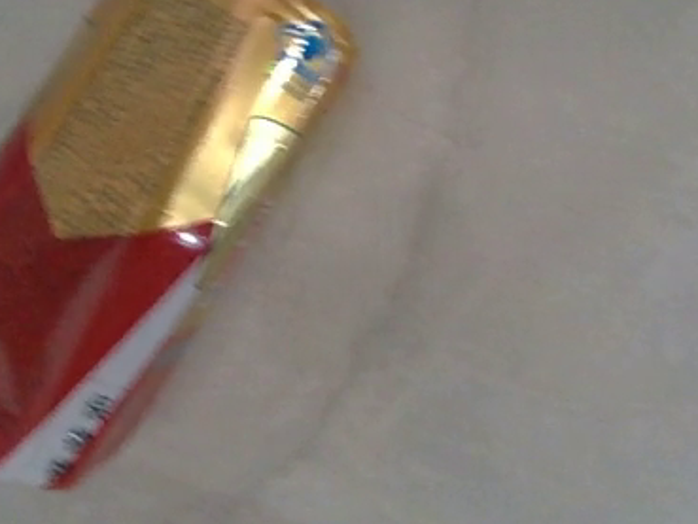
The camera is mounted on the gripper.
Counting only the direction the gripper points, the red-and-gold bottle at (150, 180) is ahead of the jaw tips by 0.086 m.
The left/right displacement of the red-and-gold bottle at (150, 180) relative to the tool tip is 0.044 m left.
